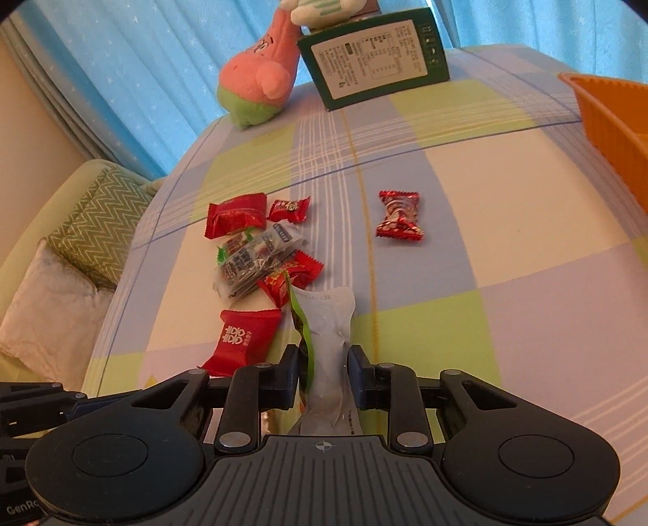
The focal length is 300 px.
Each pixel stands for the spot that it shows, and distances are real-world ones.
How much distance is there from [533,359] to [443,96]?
1.176 feet

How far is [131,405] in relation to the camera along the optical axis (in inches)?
2.51

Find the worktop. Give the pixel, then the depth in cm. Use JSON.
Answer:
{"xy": [466, 162], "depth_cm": 25.0}

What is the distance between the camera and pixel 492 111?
0.284 m

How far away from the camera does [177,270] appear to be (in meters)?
0.316

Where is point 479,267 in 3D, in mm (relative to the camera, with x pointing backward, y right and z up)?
(-188, 107, 9)

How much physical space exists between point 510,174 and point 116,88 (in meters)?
1.332

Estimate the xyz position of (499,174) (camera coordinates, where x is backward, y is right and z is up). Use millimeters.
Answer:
(-227, 158, 95)

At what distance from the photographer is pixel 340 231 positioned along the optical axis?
0.839ft

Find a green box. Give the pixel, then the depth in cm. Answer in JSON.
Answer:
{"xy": [377, 57], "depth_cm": 34.4}

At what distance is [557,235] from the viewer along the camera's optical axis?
174mm

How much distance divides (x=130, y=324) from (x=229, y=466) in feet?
1.056

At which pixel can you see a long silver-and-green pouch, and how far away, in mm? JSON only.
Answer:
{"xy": [329, 344], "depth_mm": 135}

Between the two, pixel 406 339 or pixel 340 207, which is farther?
pixel 340 207

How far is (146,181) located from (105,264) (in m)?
0.480

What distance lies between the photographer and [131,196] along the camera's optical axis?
95.8 centimetres

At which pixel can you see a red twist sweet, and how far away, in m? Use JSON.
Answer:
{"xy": [399, 217], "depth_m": 0.218}

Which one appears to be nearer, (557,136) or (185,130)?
(557,136)

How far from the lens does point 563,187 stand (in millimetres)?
192

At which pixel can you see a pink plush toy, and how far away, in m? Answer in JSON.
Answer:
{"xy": [259, 77], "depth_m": 0.407}

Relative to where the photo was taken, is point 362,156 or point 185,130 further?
point 185,130

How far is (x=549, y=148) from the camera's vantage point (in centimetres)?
22.0
